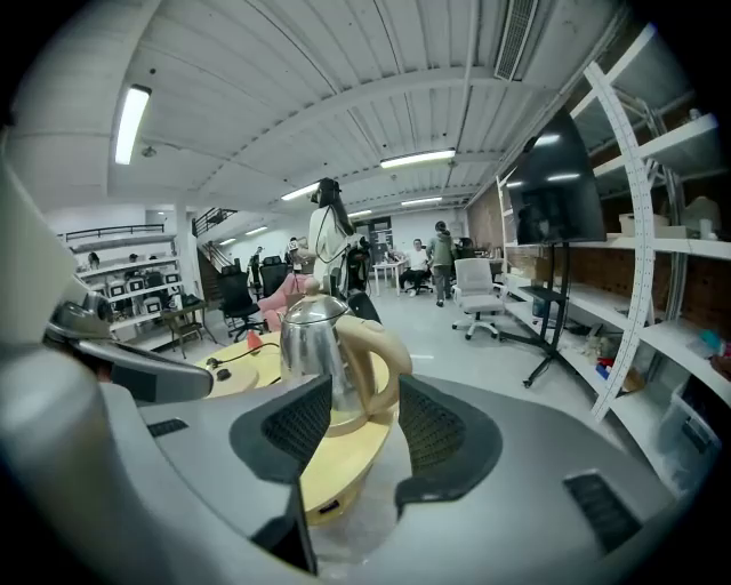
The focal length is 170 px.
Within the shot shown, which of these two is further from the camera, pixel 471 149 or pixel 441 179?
pixel 441 179

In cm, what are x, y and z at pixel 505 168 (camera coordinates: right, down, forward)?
(278.2, -234.1, 235.2)

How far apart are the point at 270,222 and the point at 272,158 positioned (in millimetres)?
2533

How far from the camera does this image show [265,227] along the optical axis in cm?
465.8

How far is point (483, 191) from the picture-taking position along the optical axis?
3630 mm

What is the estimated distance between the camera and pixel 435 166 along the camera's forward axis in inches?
120.64

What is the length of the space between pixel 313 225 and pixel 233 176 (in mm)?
3073

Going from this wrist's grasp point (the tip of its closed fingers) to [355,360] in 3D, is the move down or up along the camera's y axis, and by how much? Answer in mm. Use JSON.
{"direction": "down", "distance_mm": 36}

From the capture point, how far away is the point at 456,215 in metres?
4.556

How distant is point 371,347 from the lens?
0.607ft

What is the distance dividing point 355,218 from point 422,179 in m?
2.280

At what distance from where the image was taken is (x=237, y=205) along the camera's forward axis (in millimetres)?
3434

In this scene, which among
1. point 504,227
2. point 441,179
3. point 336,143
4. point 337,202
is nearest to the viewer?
point 337,202

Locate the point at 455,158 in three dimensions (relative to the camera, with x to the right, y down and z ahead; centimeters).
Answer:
(183.3, -257.9, 267.1)

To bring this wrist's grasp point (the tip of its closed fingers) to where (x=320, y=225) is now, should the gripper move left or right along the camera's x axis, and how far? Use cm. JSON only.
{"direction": "left", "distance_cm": 27.1}

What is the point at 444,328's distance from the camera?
2.006 meters

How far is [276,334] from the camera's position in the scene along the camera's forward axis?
23.55 inches

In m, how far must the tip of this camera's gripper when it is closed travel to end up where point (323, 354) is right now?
0.111

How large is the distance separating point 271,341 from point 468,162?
4.645m

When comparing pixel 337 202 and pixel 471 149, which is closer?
pixel 337 202

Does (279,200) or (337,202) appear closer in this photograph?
(337,202)

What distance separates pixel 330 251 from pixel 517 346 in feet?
6.369

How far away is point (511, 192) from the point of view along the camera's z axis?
4.180 feet

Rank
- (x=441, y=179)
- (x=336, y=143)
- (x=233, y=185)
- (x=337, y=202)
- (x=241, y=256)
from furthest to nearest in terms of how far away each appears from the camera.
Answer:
1. (x=241, y=256)
2. (x=441, y=179)
3. (x=233, y=185)
4. (x=336, y=143)
5. (x=337, y=202)

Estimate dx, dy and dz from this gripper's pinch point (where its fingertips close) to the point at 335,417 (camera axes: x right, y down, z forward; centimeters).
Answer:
(-2.9, 12.0, 9.2)

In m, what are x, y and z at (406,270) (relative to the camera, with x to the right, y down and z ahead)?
(1.029, -0.439, 3.958)

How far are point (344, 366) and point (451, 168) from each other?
4719 mm
